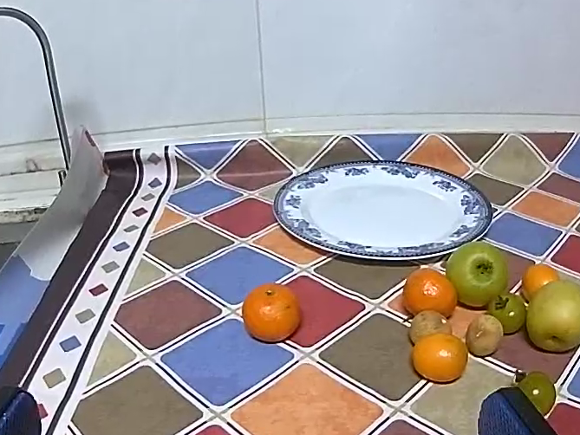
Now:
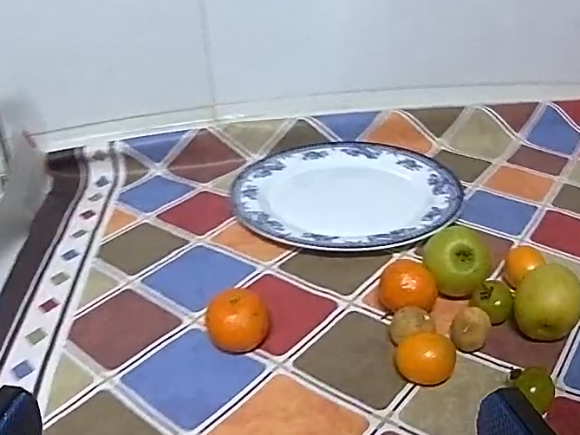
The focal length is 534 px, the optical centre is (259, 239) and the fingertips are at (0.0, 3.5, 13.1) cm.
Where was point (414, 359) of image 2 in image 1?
[429, 357]
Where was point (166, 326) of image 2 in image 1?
[207, 314]
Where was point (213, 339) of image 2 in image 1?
[248, 328]
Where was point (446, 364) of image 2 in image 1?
[457, 364]
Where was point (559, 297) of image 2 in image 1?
[568, 312]
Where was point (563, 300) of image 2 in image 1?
[572, 315]
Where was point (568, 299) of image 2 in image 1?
[577, 314]
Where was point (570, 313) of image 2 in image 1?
[578, 327]
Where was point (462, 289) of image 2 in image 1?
[480, 300]
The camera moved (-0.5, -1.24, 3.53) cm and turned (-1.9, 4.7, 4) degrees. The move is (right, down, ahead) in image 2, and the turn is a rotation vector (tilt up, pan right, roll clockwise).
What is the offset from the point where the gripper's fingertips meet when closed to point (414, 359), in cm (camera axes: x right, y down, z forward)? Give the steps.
Match in image 1: (429, 357)
Lens distortion: small
Corrected for the turn = (429, 357) rotated by (1.9, -4.7, -4) degrees = (388, 326)
Disparity in y = 326 - 359 = -33 px
Pixels from centre = 326 - 239 = 87 px
Depth = (focal length * move down - pixels from centre * move ahead) / disparity = (534 * (-1.24) - 87 * 3.53) / (-33) = (-662.16 - 307.11) / (-33) = -969.27 / (-33) = 29.4 cm
Right of the camera ≈ 9.0 cm
Down from the camera ≈ 6.9 cm
From the fingertips = (right, down, depth) - fingertips = (9.0, 6.9, 29.4) - (0.0, 3.5, 13.1) = (9.0, 3.4, 16.3) cm
Between the fingers? no
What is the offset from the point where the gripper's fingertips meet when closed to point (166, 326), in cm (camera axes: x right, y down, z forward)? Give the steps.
Match in image 1: (207, 314)
Lens distortion: small
Corrected for the turn = (207, 314) rotated by (1.9, -4.7, -4) degrees = (167, 302)
Disparity in y = 302 - 326 = -24 px
Pixels from centre = 302 - 239 = 63 px
Depth = (focal length * move down - pixels from centre * move ahead) / disparity = (534 * (-1.24) - 63 * 3.53) / (-24) = (-662.16 - 222.39) / (-24) = -884.55 / (-24) = 36.9 cm
Right of the camera = (x - centre x) * depth / focal length = (166 - 259) * 36.9 / 534 = -6.4 cm
Down from the camera = (y - centre y) * depth / focal length = (326 - 239) * 36.9 / 534 = 6.0 cm
From the fingertips = (right, down, depth) - fingertips = (-6.4, 6.0, 36.9) - (0.0, 3.5, 13.1) = (-6.4, 2.5, 23.8) cm
Between the fingers? no
